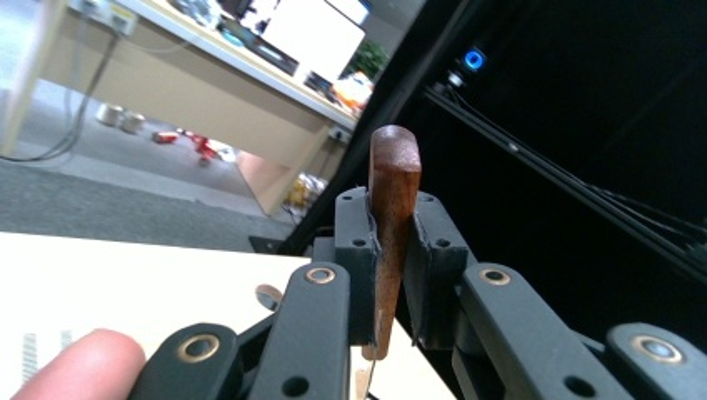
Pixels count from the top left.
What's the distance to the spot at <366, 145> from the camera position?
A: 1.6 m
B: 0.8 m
A
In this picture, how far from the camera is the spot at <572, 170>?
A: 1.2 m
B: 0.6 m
A
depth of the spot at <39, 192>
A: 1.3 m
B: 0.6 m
A
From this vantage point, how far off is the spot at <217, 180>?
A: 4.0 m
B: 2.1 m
B
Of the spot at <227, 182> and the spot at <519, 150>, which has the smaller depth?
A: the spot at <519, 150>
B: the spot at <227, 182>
A
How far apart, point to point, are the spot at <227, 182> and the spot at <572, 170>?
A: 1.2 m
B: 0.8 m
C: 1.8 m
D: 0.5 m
C
